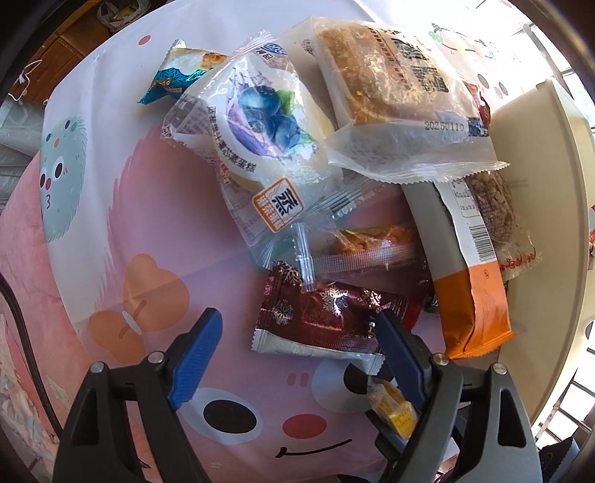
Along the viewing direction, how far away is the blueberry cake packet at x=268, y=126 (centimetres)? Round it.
It's 8 cm away.
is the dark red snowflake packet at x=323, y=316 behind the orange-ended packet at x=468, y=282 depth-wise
yes
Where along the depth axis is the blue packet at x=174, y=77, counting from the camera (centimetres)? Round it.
That's 8 cm.
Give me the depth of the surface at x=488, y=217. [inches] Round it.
It's roughly 4 in from the lens.
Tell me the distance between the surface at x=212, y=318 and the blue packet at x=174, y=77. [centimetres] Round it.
Around 13 cm, point to point.
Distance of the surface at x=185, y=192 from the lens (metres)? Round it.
I'd say 0.12 m.
